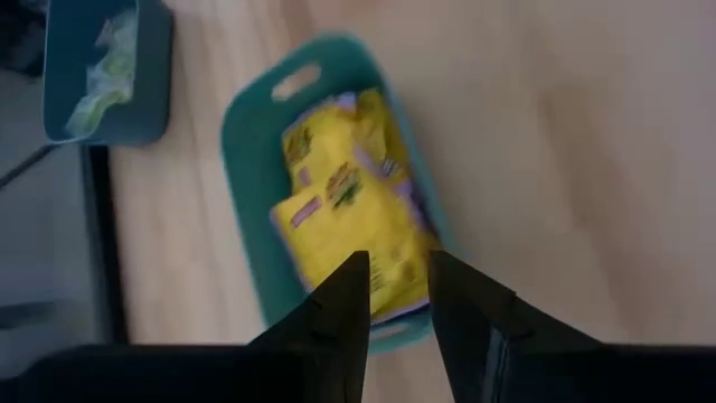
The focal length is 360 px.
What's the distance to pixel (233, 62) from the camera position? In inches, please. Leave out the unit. 11.6
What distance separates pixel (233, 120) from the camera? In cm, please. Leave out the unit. 21.0
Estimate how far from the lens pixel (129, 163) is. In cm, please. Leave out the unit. 35.5
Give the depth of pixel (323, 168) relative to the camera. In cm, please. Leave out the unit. 19.6
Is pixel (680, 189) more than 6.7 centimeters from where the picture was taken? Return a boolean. True
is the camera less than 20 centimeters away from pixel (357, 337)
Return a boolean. True
